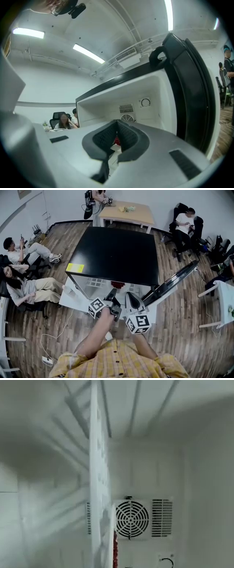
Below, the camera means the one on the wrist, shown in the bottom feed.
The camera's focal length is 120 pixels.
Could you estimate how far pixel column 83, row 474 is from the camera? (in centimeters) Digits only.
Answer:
27.1
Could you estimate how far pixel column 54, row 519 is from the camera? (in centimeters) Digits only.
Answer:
25.2
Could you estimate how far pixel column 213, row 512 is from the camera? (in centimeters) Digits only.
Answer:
17.7
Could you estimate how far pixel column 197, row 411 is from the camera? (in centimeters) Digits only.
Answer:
16.5
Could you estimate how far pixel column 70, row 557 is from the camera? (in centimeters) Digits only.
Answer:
23.4
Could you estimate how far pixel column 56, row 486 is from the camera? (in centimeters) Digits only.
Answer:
26.6
